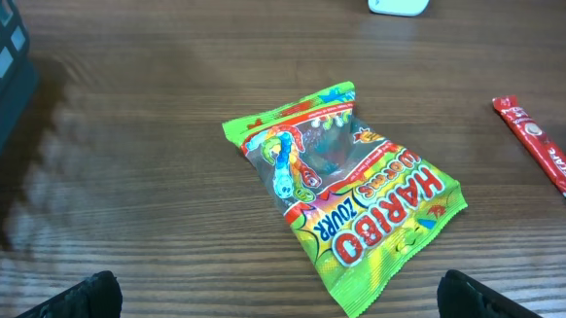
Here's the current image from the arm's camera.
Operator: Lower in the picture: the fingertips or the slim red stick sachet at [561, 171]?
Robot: the fingertips
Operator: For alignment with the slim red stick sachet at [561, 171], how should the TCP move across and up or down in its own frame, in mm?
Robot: right 275 mm, down 60 mm
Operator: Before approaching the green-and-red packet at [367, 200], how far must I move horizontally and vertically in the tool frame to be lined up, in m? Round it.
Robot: right 0.07 m, down 0.05 m
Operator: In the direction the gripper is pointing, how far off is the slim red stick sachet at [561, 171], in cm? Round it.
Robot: 21 cm
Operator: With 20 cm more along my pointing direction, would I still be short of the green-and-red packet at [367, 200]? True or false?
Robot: false
